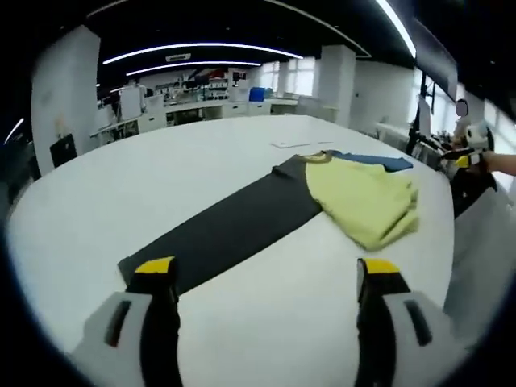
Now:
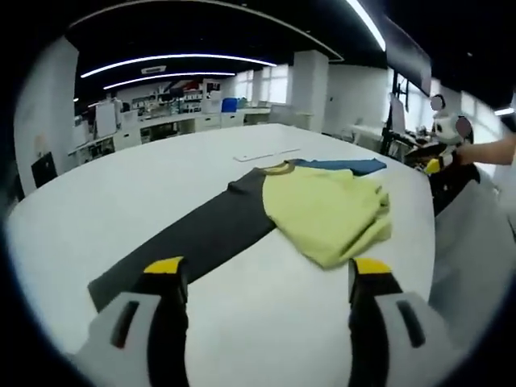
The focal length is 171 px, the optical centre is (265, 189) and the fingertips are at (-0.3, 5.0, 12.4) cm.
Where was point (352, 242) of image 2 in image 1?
[389, 230]
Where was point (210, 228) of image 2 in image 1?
[258, 208]
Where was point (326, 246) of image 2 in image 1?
[368, 230]
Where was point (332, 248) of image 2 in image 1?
[374, 233]
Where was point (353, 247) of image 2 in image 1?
[389, 234]
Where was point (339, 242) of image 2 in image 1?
[379, 228]
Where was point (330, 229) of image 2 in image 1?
[370, 216]
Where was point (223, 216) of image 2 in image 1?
[271, 197]
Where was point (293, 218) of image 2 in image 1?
[339, 204]
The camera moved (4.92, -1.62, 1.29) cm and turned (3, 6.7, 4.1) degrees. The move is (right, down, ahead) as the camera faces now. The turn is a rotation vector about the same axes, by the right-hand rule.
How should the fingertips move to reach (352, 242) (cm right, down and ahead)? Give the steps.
Match in image 1: (389, 230)
Lens distortion: significant, but it mostly cancels in the depth
Without the rotation = (389, 230) rotated by (-3, -6.7, -4.1) degrees = (365, 228)
Parallax in y = 228 - 242 = -14 px
Pixels from centre = 228 - 189 = 39 px
Depth = (focal length · move down - pixels from centre · move ahead) / parallax = (171 · (-1.62) - 39 · 1.29) / (-14) = (-277.02 - 50.31) / (-14) = -327.33 / (-14) = 23.4 cm
Right of the camera ≈ 13.7 cm
Down from the camera ≈ 8.3 cm
From the fingertips = (right, down, depth) - fingertips = (13.7, 8.3, 23.4) - (-0.3, 5.0, 12.4) = (14.0, 3.3, 11.0) cm
Between the fingers? no
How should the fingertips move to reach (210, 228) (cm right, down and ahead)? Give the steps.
Match in image 1: (258, 208)
Lens distortion: too large to triangulate
Depth by eye ≈ 26.1 cm
Right of the camera ≈ -9.0 cm
Down from the camera ≈ 6.3 cm
From the fingertips = (right, down, depth) - fingertips = (-9.0, 6.3, 26.1) - (-0.3, 5.0, 12.4) = (-8.7, 1.3, 13.7) cm
Between the fingers? no
